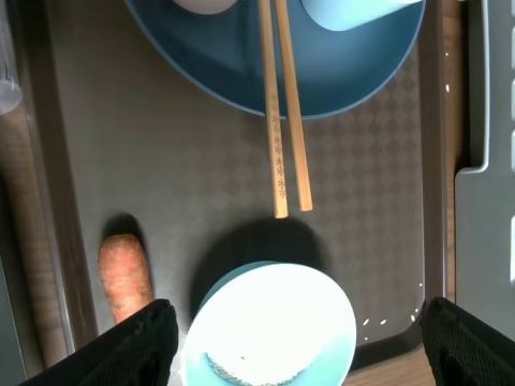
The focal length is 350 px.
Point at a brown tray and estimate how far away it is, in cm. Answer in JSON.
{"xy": [151, 153], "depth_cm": 23.3}
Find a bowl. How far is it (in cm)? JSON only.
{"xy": [245, 280], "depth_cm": 22.6}
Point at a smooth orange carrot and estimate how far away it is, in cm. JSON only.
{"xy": [123, 267], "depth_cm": 21.0}
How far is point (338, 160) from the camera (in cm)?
28.2
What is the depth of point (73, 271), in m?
0.222
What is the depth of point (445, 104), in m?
0.312
